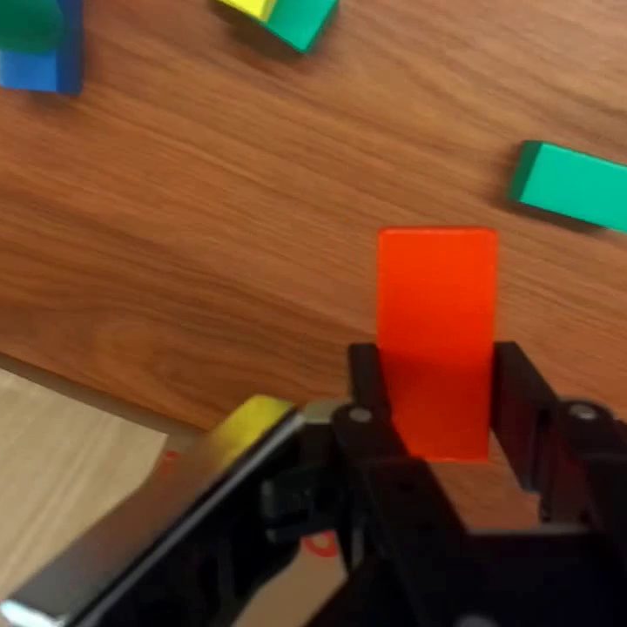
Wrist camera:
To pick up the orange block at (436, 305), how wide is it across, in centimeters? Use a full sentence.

The span of the orange block at (436, 305) from edge to edge is 2.9 cm.

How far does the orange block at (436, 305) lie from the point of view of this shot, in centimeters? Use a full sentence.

The photo places the orange block at (436, 305) at a depth of 15.9 cm.

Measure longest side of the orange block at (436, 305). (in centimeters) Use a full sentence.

In the real world, the longest dimension of the orange block at (436, 305) is about 6.0 cm.

